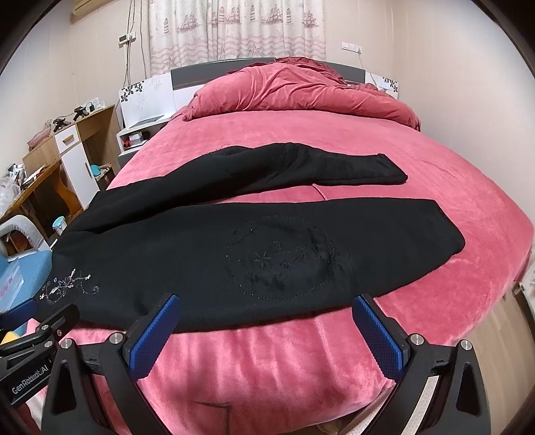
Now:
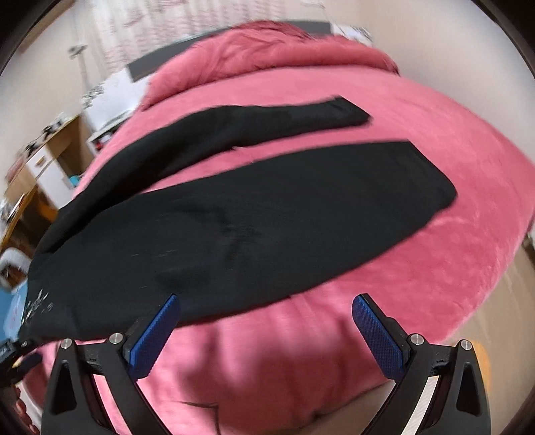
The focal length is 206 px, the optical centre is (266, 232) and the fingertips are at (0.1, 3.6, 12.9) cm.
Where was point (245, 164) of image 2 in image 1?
[321, 200]
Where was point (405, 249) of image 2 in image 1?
[429, 276]
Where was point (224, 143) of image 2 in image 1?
[303, 177]
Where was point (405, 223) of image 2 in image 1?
[428, 262]
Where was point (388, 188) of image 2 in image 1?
[421, 235]
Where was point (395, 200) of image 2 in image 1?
[425, 244]
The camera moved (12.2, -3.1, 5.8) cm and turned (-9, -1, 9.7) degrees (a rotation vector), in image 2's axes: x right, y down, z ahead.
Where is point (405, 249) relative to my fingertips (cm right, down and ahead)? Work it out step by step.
Same point in image 1: (429, 276)
Lens distortion: too large to triangulate
Depth by eye ≈ 18.0 cm
Right of the camera ≈ 14.6 cm
Down from the camera ≈ 1.9 cm
Offset = (right, down, depth) − fingertips = (14.6, 1.9, 18.0) − (0.1, 3.6, 12.9) = (14.5, -1.7, 5.1) cm
Between the fingers? no
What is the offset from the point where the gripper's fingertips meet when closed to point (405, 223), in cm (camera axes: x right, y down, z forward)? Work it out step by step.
Same point in image 1: (428, 262)
Lens distortion: too large to triangulate
Depth by eye ≈ 19.1 cm
Right of the camera ≈ 15.5 cm
Down from the camera ≈ -0.9 cm
Offset = (right, down, depth) − fingertips = (15.5, -0.9, 19.1) − (0.1, 3.6, 12.9) = (15.4, -4.5, 6.2) cm
Between the fingers? no
